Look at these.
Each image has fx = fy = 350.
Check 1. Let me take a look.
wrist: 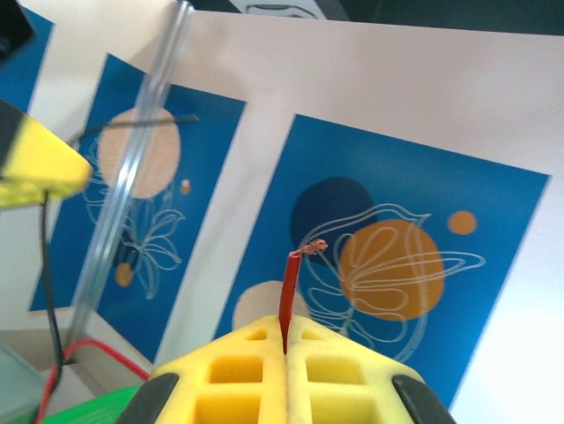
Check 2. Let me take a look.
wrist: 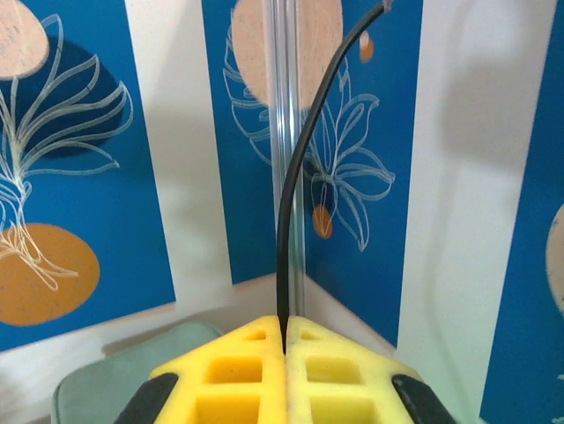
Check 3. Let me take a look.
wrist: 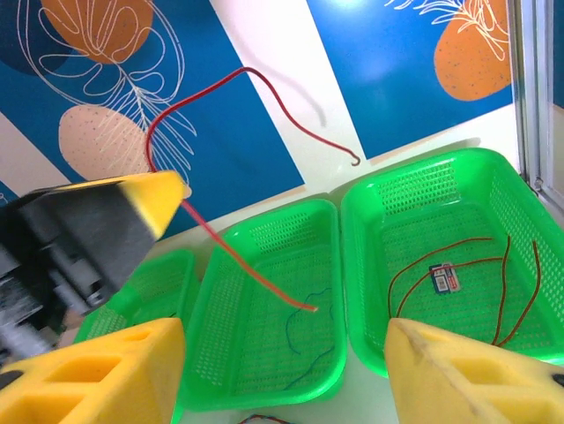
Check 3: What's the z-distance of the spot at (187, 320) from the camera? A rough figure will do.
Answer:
61 centimeters.
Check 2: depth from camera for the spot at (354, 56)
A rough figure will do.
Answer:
45 centimeters.
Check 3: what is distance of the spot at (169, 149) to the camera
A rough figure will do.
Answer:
63 centimeters.
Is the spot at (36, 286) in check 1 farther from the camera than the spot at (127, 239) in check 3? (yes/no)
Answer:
Yes.
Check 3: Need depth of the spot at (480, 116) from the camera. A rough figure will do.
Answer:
59 centimeters.
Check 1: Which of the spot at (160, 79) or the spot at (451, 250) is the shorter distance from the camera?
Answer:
The spot at (451, 250).
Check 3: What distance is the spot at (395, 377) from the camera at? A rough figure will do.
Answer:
9 centimeters.
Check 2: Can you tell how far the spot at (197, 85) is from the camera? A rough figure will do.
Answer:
54 centimeters.
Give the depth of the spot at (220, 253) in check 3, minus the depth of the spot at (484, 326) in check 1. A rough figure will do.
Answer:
23 centimeters.
